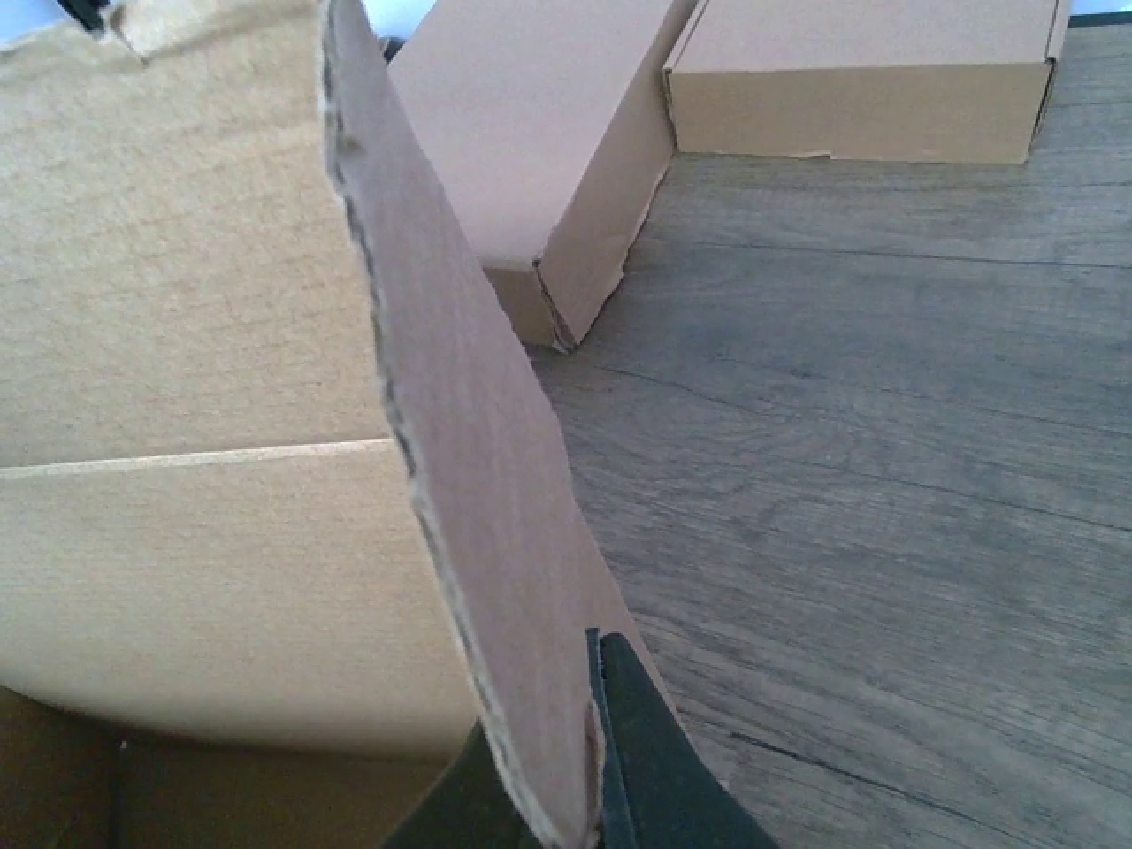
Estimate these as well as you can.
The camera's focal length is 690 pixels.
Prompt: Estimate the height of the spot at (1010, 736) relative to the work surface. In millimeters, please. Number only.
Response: 0

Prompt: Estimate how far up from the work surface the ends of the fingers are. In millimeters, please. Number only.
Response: 179

